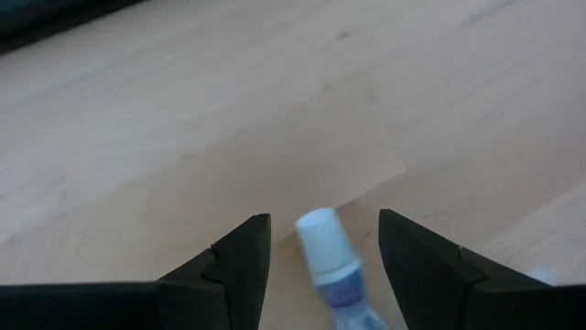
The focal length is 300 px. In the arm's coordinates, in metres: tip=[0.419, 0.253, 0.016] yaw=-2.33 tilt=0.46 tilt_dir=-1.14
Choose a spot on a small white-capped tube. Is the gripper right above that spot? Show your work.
Small white-capped tube: at (325, 252)
Where the gripper would land: (317, 217)
Gap right in the picture ≈ 0.002 m
Gap up in the picture ≈ -0.013 m
Picture right, in the arm's axes = (cos(yaw), sin(yaw)) = (cos(-2.33), sin(-2.33)) = (-0.688, -0.725)
Picture up, in the arm's axes = (-sin(yaw), cos(yaw)) = (0.725, -0.688)
Move = gap right × picture right + gap up × picture up = 0.002 × (-0.688, -0.725) + (-0.013) × (0.725, -0.688) = (-0.011, 0.007) m
New position = tip + move = (0.419, 0.253) + (-0.011, 0.007) = (0.408, 0.260) m
Distance to move = √((-0.011)² + 0.007²) = 0.013 m
Lined up (within 0.02 m)? 0.013 < 0.02, so yes
